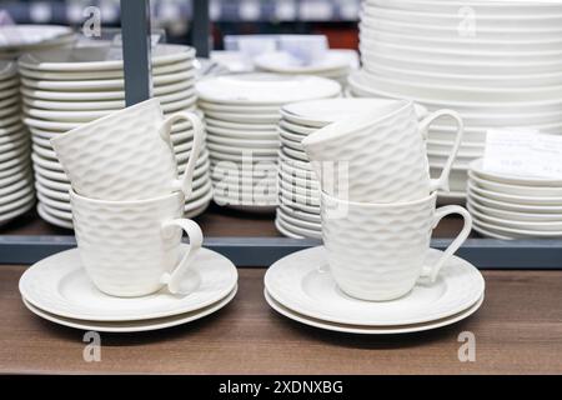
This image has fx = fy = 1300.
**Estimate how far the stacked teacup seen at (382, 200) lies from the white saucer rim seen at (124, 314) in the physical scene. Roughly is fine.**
20 centimetres.

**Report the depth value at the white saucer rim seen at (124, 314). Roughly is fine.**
93 centimetres.

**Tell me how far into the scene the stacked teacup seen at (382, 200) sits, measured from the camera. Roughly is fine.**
92 centimetres.

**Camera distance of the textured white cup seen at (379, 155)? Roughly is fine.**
90 centimetres.

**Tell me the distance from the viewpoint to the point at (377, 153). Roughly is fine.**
90 centimetres.

